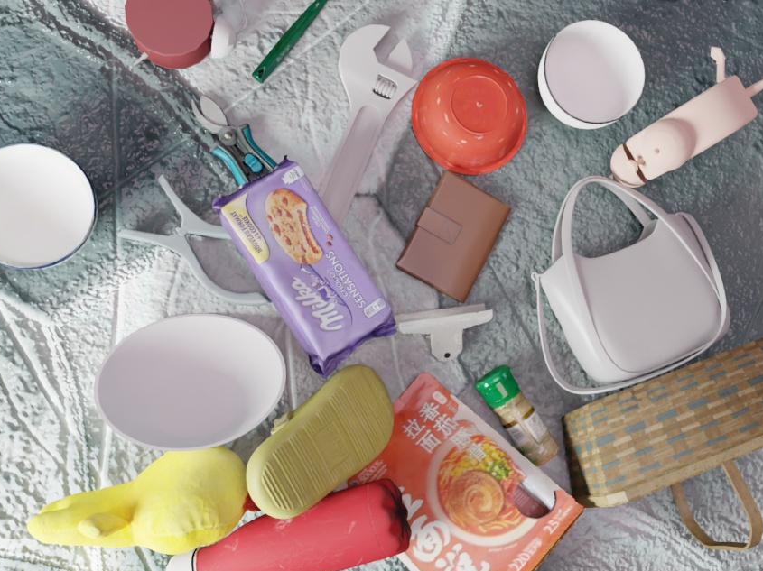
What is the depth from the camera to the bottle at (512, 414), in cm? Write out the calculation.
Opposite edges: (488, 372), (548, 462)
True size across the line of sight ≈ 11.5 cm
Size in the image = √((548 − 488)² + (462 − 372)²) = 108 px
Focal length ≈ 830 px
Depth = focal length × true size / size in the image = 830 × 11.5 / 108 = 88.4 cm
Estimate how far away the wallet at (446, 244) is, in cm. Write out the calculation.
Opposite edges: (479, 187), (429, 285)
True size across the line of sight ≈ 11.8 cm
Size in the image = √((479 − 429)² + (285 − 187)²) = 110 px
Depth = focal length × true size / size in the image = 830 × 11.8 / 110 = 89.0 cm
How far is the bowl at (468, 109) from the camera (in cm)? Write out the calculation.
Opposite edges: (468, 57), (468, 175)
True size across the line of sight ≈ 12.7 cm
Size in the image = 175 − 57 = 118 px
Depth = focal length × true size / size in the image = 830 × 12.7 / 118 = 89.3 cm
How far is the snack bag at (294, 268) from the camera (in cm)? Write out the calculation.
Opposite edges: (247, 182), (354, 350)
True size across the line of sight ≈ 19.8 cm
Size in the image = √((354 − 247)² + (350 − 182)²) = 199 px
Depth = focal length × true size / size in the image = 830 × 19.8 / 199 = 82.6 cm
